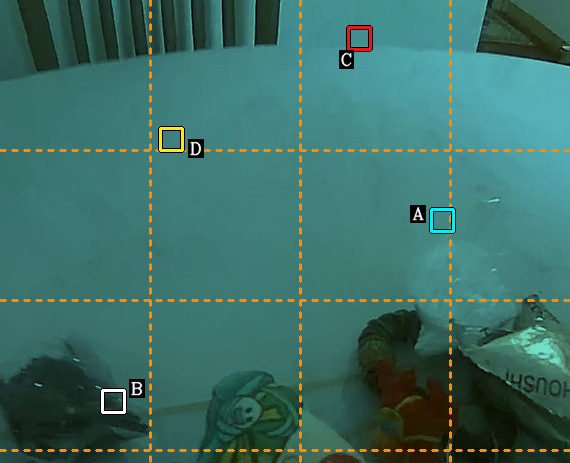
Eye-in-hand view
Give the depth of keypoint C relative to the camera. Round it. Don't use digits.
One hundred fourteen centimetres.

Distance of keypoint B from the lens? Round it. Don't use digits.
Eighteen centimetres.

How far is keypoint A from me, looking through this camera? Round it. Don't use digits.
Twenty-nine centimetres.

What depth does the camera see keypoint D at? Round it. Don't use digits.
Thirty-two centimetres.

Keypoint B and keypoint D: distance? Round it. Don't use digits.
Eighteen centimetres.

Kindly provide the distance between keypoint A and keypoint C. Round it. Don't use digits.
Ninety-five centimetres.

